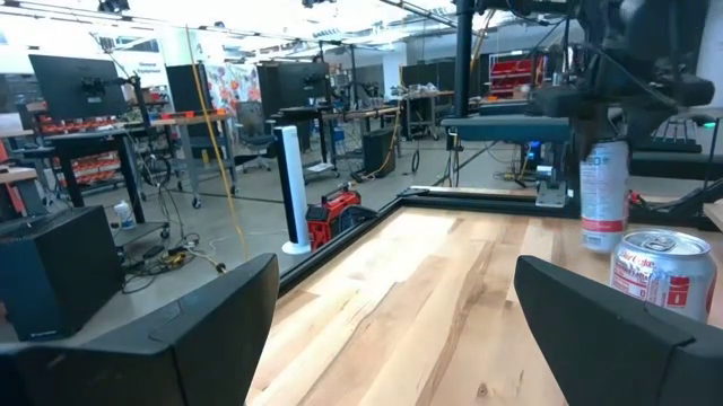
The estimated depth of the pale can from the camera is 48.7 centimetres.
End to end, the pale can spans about 15.6 centimetres.
